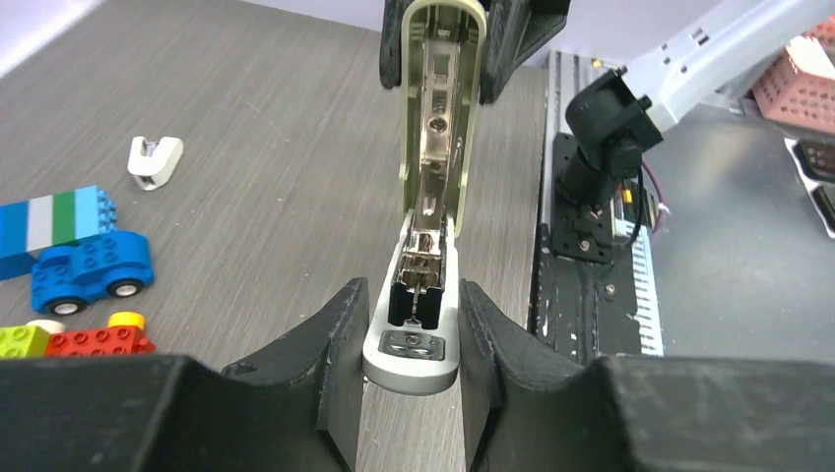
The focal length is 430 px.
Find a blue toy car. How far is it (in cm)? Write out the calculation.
Position in the image: (94, 270)
Edge pixels: (82, 244), (97, 299)
Span in pixels = sqrt((97 - 82)**2 + (299 - 244)**2) = 57 px
Real span ~ 5.1 cm
Distance from the camera = focal length * real span / span in pixels = 430 * 5.1 / 57 = 38.5 cm
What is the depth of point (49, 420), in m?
0.031
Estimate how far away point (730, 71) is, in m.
0.370
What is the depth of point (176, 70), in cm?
58.9
